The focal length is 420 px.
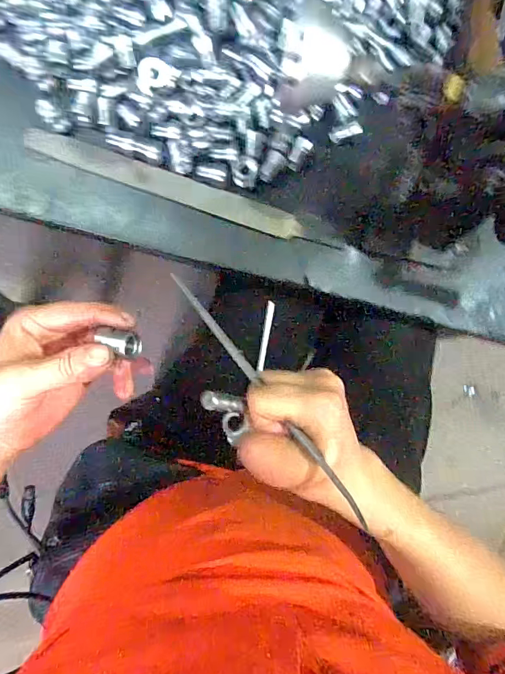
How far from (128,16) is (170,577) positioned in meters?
0.452

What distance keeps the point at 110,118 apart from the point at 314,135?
18.3cm

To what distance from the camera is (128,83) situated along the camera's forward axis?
36.7cm

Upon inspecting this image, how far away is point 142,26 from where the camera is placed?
1.167 feet

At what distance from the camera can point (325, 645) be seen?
0.238m

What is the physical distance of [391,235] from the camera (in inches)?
15.64

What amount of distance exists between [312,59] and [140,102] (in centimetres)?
20.6

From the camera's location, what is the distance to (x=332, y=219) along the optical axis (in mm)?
395

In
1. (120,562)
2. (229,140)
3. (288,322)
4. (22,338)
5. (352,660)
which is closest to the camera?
(352,660)

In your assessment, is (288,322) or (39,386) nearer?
(39,386)

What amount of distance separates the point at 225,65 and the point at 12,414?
0.323m

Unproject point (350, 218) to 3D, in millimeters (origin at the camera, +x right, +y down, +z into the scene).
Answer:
(93, -112, 396)

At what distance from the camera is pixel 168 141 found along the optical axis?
1.189 ft

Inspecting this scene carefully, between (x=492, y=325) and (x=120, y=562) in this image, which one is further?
(x=492, y=325)

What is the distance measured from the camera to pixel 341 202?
1.294 ft

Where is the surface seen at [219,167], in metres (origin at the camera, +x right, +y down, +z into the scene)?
(-0.029, -0.151, 0.372)

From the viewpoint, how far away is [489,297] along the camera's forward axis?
1.291ft

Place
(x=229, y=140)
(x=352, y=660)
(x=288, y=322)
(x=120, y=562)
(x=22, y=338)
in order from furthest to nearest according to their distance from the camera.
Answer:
1. (x=288, y=322)
2. (x=229, y=140)
3. (x=120, y=562)
4. (x=22, y=338)
5. (x=352, y=660)

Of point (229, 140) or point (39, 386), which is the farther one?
point (229, 140)

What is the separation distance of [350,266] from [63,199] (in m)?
0.273

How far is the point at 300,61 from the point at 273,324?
256mm

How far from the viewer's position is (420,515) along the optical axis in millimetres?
308

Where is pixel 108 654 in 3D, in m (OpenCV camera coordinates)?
(-0.079, 0.174, 0.230)
